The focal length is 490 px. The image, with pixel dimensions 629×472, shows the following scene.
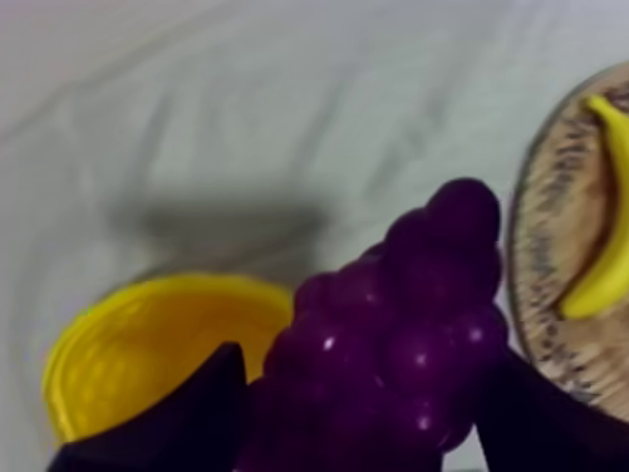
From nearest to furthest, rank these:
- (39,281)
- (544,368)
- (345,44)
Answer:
1. (544,368)
2. (345,44)
3. (39,281)

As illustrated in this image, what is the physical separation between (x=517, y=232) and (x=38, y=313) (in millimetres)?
419

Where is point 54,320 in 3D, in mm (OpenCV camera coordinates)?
(-241, 77, 398)

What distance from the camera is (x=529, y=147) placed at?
1.073 ft

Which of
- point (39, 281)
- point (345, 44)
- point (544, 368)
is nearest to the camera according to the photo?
point (544, 368)

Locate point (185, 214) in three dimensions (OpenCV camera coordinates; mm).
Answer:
(-104, -18, 380)

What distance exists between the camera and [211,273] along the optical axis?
0.373 m

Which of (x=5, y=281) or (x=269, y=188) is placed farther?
(x=5, y=281)

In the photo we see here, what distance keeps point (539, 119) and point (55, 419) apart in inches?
15.68

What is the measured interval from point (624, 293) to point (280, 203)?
0.883 ft

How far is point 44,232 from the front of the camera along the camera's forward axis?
0.406 m

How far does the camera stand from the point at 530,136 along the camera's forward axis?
327 millimetres

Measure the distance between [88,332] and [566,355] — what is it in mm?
321

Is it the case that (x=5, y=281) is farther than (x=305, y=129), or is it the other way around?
(x=5, y=281)

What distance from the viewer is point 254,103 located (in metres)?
0.373

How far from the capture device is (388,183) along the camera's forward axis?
0.349 metres

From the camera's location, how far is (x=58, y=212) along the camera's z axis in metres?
0.404

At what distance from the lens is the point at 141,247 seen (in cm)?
38.7

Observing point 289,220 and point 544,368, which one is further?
point 289,220

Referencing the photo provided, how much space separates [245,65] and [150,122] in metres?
0.094

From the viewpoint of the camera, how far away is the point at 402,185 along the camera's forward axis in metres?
0.347

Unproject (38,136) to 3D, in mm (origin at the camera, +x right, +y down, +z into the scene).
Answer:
(-271, -97, 413)

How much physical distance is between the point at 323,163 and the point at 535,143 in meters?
0.159
